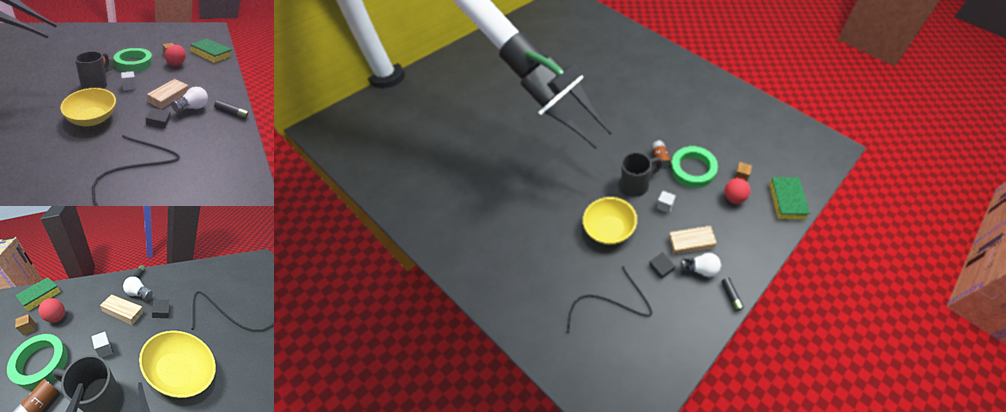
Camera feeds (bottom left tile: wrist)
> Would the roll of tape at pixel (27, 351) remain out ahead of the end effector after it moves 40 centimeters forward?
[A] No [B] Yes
A
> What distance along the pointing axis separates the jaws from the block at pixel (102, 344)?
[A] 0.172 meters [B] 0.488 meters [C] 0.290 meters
A
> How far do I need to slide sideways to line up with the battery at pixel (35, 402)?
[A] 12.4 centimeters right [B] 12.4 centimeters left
B
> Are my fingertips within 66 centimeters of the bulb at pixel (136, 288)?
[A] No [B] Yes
B
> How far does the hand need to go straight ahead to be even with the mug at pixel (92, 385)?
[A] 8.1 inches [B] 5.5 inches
B
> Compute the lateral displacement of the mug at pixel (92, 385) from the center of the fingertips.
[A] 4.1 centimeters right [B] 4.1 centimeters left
B
